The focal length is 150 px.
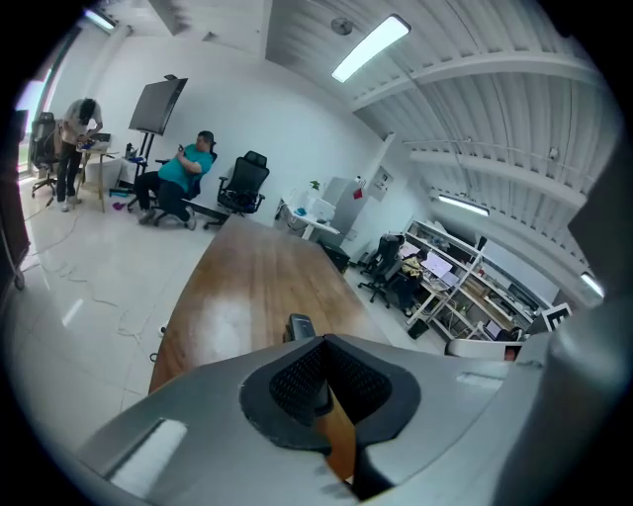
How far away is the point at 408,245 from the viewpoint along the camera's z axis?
2816 millimetres

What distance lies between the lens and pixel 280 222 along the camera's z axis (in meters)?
2.273

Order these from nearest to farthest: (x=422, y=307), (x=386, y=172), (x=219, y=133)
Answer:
(x=219, y=133) → (x=422, y=307) → (x=386, y=172)

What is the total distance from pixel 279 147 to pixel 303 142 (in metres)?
0.357

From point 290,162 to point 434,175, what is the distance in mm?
2910

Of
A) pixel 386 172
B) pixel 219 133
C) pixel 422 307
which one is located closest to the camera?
pixel 219 133

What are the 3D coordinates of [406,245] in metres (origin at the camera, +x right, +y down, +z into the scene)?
(1.819, -0.167, 2.843)

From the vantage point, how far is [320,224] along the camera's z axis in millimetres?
1567

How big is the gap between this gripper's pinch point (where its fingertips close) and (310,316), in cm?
27.5

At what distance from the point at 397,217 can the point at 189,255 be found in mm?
3605

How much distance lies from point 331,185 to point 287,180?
2.293 ft

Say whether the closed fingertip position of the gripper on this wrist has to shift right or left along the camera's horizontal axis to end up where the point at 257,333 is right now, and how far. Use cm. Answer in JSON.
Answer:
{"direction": "left", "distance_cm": 12.2}

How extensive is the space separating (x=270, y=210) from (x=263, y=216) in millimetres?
143

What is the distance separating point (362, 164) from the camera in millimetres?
2325

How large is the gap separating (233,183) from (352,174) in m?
1.877

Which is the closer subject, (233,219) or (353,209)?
(233,219)

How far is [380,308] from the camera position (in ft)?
6.793

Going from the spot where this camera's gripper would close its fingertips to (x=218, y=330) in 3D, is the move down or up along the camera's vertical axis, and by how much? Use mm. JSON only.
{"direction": "down", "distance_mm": 78}

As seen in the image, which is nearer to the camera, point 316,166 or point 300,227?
point 300,227

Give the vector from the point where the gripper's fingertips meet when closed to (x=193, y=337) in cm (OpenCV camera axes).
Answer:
(-20.3, 7.8, 6.3)

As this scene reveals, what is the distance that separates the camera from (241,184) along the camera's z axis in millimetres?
1771

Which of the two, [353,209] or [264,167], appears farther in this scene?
[353,209]

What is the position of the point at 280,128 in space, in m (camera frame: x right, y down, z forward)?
(-0.535, -1.750, 1.693)

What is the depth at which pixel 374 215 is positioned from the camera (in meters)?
2.760

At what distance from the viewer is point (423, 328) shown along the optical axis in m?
1.671

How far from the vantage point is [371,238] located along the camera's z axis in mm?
3028

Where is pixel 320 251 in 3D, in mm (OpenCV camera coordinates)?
(14, -12, 866)
